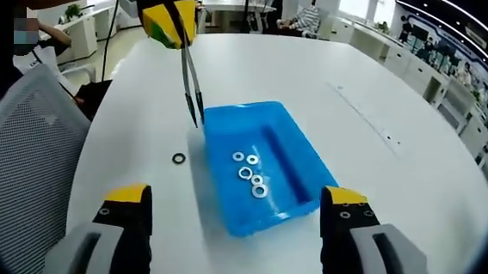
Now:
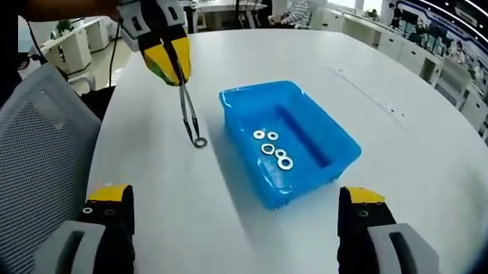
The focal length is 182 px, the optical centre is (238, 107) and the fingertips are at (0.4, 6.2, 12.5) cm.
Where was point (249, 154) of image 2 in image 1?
[224, 177]
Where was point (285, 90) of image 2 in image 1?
[273, 111]
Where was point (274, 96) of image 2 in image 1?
[261, 116]
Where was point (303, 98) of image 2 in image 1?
[289, 122]
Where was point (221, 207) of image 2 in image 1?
[190, 228]
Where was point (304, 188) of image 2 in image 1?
[275, 220]
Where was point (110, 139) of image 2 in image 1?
[96, 147]
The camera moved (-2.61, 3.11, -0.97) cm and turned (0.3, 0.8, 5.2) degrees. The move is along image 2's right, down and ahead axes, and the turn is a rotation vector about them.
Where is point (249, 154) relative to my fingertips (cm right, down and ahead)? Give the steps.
Match in image 1: (224, 177)
Lens distortion: too large to triangulate
Estimated depth ≈ 18.6 cm
Right of the camera = (x - centre x) * depth / focal length = (249 - 238) * 18.6 / 182 = 1.1 cm
Down from the camera = (y - centre y) * depth / focal length = (154 - 107) * 18.6 / 182 = 4.8 cm
Offset = (right, down, depth) - fingertips = (1.1, 4.8, 18.6) - (0.4, 6.2, 12.5) = (0.7, -1.4, 6.1) cm
Would closing now pinch that exact spot? no
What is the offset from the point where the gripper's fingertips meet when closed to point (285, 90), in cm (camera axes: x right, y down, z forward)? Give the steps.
Match in image 1: (273, 111)
Lens distortion: small
Without the rotation = (273, 111) rotated by (-0.3, -0.8, -5.2) degrees = (271, 109)
Shift in y = 109 - 90 = 19 px
Pixels from centre = 109 - 107 = 2 px
Depth = (focal length * move down - pixels from centre * move ahead) / shift = (182 * 3.11 - 2 * (-0.97)) / 19 = (566.02 - (-1.94)) / 19 = 567.96 / 19 = 29.9 cm
Right of the camera = (x - centre x) * depth / focal length = (285 - 238) * 29.9 / 182 = 7.7 cm
Down from the camera = (y - centre y) * depth / focal length = (90 - 107) * 29.9 / 182 = -2.8 cm
Offset = (right, down, depth) - fingertips = (7.7, -2.8, 29.9) - (0.4, 6.2, 12.5) = (7.3, -9.0, 17.4) cm
Would closing now pinch that exact spot? no
